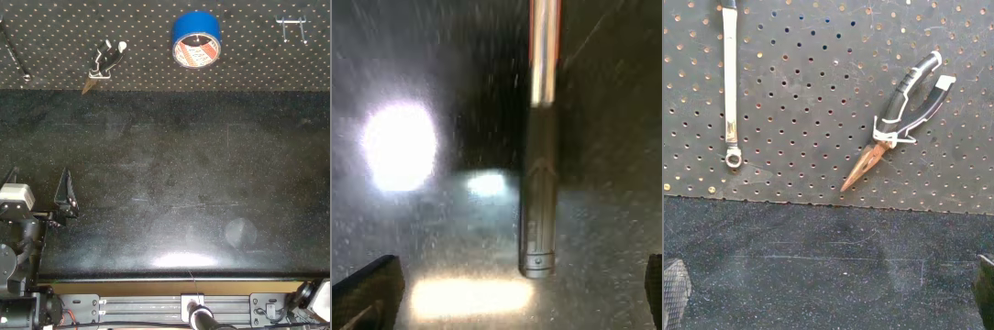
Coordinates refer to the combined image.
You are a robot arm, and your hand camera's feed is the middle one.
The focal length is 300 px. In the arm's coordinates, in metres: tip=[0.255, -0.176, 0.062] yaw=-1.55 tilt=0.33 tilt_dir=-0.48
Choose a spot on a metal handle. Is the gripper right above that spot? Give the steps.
Metal handle: at (540, 138)
Going straight down, the gripper lands at: (514, 173)
Gap right in the image ≈ 0.013 m
Gap up in the image ≈ 0.023 m
Image right, in the arm's axes = (cos(yaw), sin(yaw)) = (cos(-1.55), sin(-1.55)) = (0.021, -1.000)
Image up, in the arm's axes = (-sin(yaw), cos(yaw)) = (1.000, 0.021)
Move = gap right × image right + gap up × image up = 0.013 × (0.021, -1.000) + 0.023 × (1.000, 0.021) = (0.023, -0.013) m
Goal = tip + move = (0.255, -0.176) + (0.023, -0.013) = (0.278, -0.189) m
Length of the move = √(0.023² + (-0.013)²) = 0.026 m
Lined up (within 0.02 m)? 0.026 ≥ 0.02, so no
